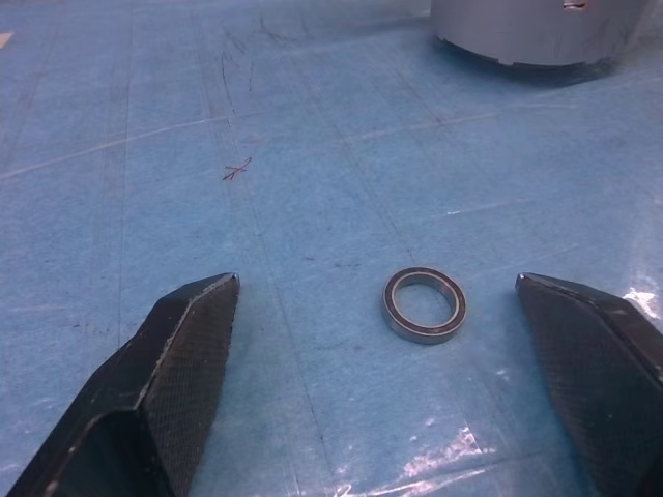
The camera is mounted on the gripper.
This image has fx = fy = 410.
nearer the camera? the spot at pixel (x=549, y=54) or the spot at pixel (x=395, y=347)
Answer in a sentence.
Between the spot at pixel (x=549, y=54) and the spot at pixel (x=395, y=347), the one closer to the camera is the spot at pixel (x=395, y=347).

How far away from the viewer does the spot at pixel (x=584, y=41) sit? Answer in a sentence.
The distance between the lens and the spot at pixel (x=584, y=41) is 16.5 centimeters.

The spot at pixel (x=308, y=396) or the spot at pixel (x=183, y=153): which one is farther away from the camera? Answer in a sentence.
Between the spot at pixel (x=308, y=396) and the spot at pixel (x=183, y=153), the one lying at greater depth is the spot at pixel (x=183, y=153).

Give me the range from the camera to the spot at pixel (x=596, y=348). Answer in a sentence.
The distance from the camera to the spot at pixel (x=596, y=348) comes out to 7.2 centimeters.

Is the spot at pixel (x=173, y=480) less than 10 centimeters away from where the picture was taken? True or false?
True

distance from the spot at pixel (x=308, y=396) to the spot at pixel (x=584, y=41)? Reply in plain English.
Straight-line distance, the spot at pixel (x=308, y=396) to the spot at pixel (x=584, y=41): 17.7 centimeters.

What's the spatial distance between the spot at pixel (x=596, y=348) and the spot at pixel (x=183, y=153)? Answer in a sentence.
From the spot at pixel (x=596, y=348) to the spot at pixel (x=183, y=153) it is 13.7 centimeters.

